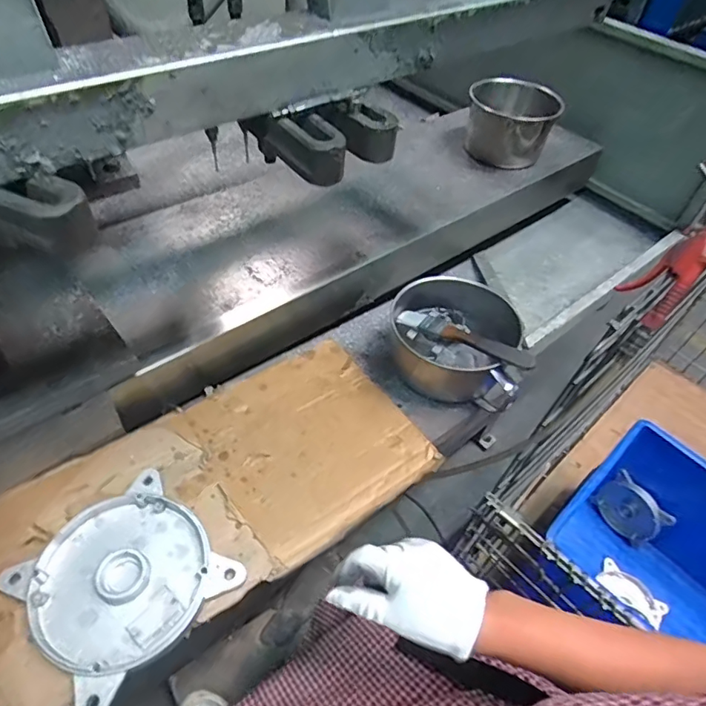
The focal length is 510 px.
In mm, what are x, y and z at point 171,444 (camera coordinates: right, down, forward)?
(-188, 95, 524)

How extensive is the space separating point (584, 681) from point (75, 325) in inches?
21.05

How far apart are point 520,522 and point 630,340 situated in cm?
34.2

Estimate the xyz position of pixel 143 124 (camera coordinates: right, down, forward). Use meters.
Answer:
(-0.120, -0.131, 0.291)

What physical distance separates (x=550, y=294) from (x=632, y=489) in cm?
56.8

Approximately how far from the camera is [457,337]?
557 millimetres

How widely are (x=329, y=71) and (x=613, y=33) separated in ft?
2.34

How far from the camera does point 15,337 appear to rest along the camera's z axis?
474mm

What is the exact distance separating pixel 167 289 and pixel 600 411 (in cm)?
126.8

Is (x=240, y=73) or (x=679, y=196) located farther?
(x=679, y=196)

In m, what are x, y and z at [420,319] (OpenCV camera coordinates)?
(0.078, -0.039, 0.591)

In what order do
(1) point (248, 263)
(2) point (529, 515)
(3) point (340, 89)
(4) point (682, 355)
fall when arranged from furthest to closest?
(4) point (682, 355), (2) point (529, 515), (1) point (248, 263), (3) point (340, 89)

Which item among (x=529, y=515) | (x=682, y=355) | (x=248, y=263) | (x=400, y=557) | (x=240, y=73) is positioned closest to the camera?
(x=240, y=73)

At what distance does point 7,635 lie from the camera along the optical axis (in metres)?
0.40

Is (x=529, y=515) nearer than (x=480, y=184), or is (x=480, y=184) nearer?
(x=480, y=184)

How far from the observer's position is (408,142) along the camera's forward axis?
0.86 metres

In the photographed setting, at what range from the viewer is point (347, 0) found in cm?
34.4

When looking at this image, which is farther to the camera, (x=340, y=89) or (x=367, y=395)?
(x=367, y=395)

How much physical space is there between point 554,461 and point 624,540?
0.741 ft

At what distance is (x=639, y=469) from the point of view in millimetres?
1086

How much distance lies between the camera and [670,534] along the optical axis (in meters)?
1.09

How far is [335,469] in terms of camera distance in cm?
51.6

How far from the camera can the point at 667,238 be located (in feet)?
2.91
